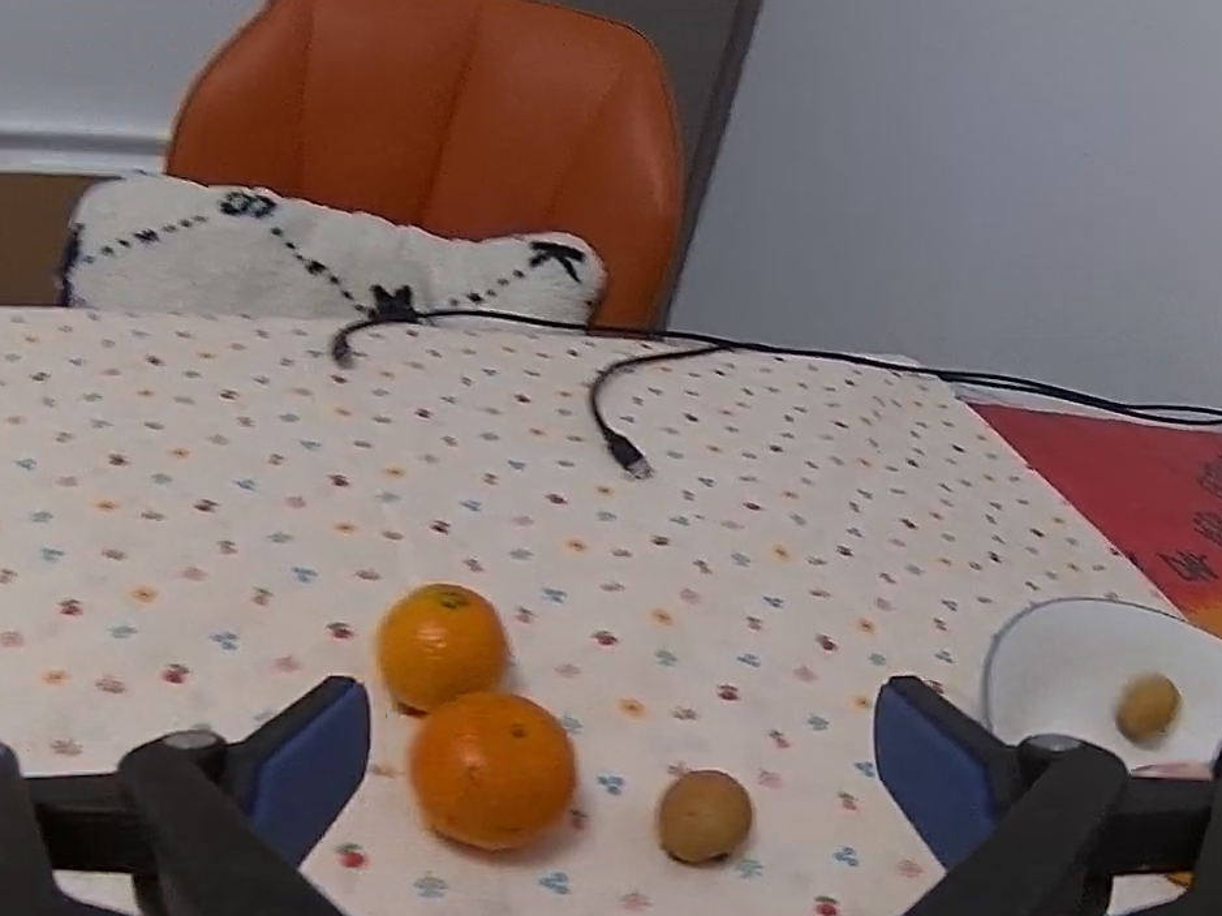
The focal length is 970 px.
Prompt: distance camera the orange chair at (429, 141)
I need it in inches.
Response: Roughly 34.8 in

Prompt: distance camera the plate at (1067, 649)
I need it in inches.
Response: Roughly 13.6 in

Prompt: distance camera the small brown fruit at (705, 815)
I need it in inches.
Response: Roughly 9.8 in

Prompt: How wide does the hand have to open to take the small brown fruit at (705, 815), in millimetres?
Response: Roughly 27 mm

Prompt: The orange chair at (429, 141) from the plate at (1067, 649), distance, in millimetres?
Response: Roughly 753 mm

